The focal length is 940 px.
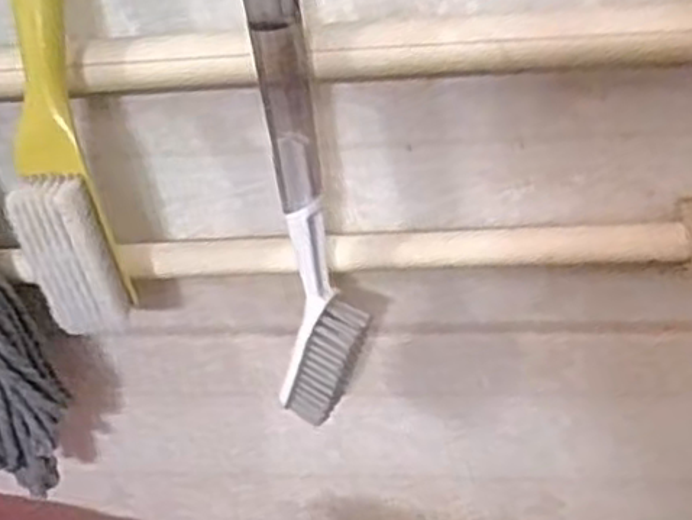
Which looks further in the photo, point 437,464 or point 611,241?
point 437,464

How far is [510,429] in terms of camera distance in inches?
23.54

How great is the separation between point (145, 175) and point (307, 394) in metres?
0.149

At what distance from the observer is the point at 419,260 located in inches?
19.35

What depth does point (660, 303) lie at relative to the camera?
0.528 m

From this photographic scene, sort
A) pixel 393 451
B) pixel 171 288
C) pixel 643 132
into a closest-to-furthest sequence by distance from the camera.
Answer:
pixel 643 132, pixel 171 288, pixel 393 451

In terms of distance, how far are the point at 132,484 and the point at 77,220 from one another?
0.986 feet

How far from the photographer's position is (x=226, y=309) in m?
0.566

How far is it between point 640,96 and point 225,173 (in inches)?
8.41

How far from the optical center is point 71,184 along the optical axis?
41.9cm

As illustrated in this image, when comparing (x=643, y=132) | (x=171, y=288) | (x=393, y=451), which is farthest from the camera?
(x=393, y=451)

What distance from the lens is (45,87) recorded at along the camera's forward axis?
41.8cm

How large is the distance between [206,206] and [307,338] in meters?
0.101

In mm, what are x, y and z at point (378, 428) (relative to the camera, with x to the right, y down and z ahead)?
(21, 109, 605)

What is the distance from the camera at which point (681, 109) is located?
1.498 feet

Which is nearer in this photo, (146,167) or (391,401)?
(146,167)

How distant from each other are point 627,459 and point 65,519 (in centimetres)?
40.6

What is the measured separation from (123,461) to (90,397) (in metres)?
0.063

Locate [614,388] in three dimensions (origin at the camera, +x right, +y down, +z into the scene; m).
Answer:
(0.162, 0.078, 0.570)

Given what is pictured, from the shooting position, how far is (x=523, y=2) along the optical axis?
432 millimetres

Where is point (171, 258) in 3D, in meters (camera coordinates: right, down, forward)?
(-0.095, -0.001, 0.505)

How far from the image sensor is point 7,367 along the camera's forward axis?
1.589 ft

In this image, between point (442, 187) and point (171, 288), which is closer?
point (442, 187)
